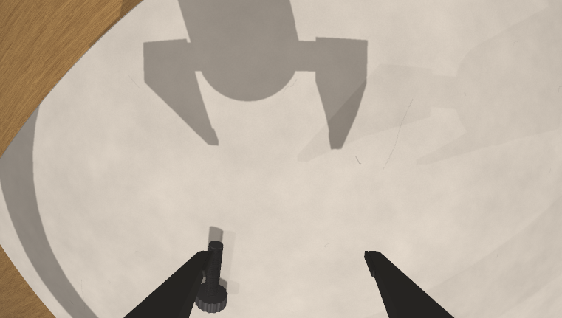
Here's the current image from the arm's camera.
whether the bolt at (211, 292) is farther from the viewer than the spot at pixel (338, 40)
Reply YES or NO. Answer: YES
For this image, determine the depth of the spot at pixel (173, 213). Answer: around 0.24 m
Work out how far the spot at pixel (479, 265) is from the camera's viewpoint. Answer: around 0.24 m
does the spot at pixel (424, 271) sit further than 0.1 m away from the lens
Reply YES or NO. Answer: YES
